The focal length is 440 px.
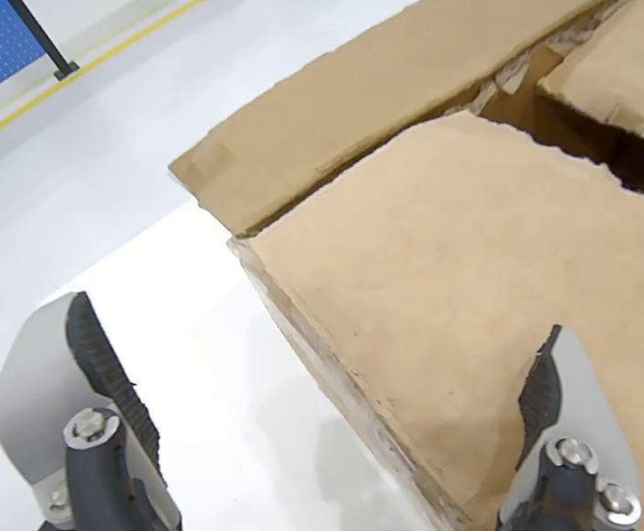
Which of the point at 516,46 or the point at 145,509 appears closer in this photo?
the point at 145,509

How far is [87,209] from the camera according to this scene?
166.3 cm

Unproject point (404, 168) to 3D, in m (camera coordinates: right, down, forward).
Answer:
(0.035, -0.041, 0.190)

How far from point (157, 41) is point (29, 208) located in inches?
46.55

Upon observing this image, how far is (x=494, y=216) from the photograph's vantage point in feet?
0.540

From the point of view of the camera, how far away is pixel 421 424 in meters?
0.123

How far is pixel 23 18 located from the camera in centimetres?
225.1

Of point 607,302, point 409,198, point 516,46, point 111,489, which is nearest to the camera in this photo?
point 111,489

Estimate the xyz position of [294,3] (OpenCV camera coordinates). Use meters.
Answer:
(-0.139, -1.327, 2.291)

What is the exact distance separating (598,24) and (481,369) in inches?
8.58

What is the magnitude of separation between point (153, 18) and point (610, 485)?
10.167 ft

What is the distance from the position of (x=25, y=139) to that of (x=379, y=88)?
246.3cm

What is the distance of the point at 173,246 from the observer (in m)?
0.430

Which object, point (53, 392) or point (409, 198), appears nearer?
point (53, 392)

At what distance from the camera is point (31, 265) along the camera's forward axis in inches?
61.23

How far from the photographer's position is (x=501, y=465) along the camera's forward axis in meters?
0.113

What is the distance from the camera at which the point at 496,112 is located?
232mm

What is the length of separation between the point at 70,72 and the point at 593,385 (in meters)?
2.957

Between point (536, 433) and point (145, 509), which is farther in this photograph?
point (536, 433)

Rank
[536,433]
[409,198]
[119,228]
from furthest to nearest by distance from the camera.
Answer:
[119,228] > [409,198] > [536,433]

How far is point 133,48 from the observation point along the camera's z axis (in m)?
2.421

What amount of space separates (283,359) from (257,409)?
0.042m

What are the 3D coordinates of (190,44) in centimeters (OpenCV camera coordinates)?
(-66.6, -111.7, 227.6)
